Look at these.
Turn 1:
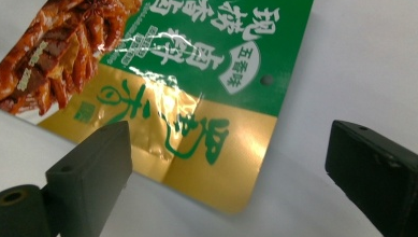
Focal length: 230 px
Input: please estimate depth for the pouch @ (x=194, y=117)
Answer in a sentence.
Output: The distance from the camera to the pouch @ (x=194, y=117) comes out to 14.6 centimetres.
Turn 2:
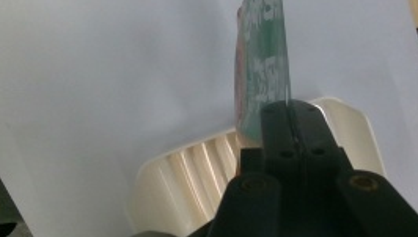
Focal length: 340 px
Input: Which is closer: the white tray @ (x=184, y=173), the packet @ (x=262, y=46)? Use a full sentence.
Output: Between the white tray @ (x=184, y=173) and the packet @ (x=262, y=46), the one closer to the camera is the packet.
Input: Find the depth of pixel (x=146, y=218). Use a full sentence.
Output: From the viewpoint of this photo, pixel (x=146, y=218) is 34.2 centimetres away.
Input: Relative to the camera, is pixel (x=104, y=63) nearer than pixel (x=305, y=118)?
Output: no
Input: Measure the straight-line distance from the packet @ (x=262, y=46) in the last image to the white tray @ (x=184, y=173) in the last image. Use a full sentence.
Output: The white tray @ (x=184, y=173) in the last image lies at a distance from the packet @ (x=262, y=46) in the last image of about 27.2 centimetres.
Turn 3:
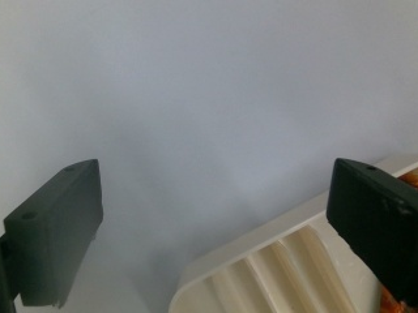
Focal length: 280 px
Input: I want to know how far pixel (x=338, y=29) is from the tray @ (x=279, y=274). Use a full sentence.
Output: The distance of pixel (x=338, y=29) from the tray @ (x=279, y=274) is about 19.9 centimetres.
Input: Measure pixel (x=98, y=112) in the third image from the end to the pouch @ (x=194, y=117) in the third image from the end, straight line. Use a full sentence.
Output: Pixel (x=98, y=112) in the third image from the end and the pouch @ (x=194, y=117) in the third image from the end are 6.9 centimetres apart.
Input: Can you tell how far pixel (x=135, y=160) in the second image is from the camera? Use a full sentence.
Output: Relative to the camera, pixel (x=135, y=160) in the second image sits at a depth of 40.5 centimetres.
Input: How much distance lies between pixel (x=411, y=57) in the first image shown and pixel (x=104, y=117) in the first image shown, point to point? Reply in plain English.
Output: Straight-line distance, pixel (x=411, y=57) in the first image shown to pixel (x=104, y=117) in the first image shown: 20.4 centimetres.
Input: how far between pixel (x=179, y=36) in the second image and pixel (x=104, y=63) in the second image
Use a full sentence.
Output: The segment joining pixel (x=179, y=36) in the second image and pixel (x=104, y=63) in the second image has a length of 8.6 centimetres.
